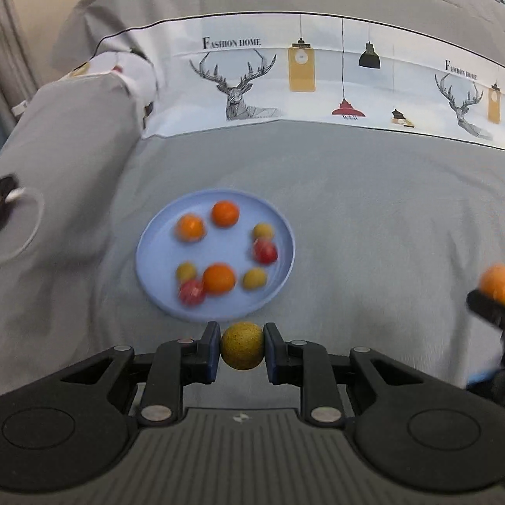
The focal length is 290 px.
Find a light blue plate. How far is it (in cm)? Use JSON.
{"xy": [162, 299], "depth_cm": 32.4}
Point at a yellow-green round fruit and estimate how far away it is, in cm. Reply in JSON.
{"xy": [242, 346], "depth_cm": 12.4}
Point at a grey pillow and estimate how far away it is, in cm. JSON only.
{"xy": [57, 163], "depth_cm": 28.1}
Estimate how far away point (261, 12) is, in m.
0.455
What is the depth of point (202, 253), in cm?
36.7
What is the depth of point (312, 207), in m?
0.413
